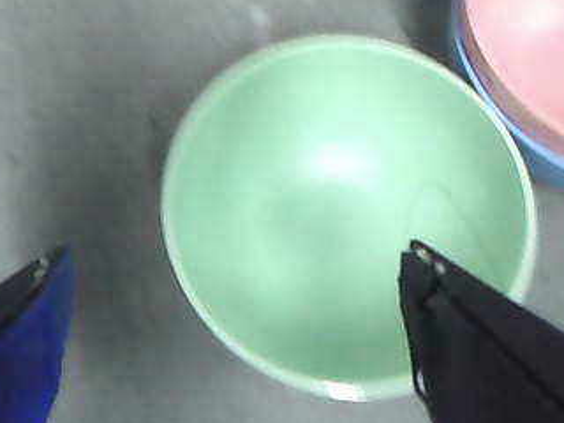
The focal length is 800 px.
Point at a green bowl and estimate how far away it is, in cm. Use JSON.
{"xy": [333, 150], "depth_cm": 39.8}
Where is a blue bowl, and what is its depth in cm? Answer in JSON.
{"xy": [552, 168], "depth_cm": 34.7}
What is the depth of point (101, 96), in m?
0.432
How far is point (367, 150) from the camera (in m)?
0.394
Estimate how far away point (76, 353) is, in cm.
37.7
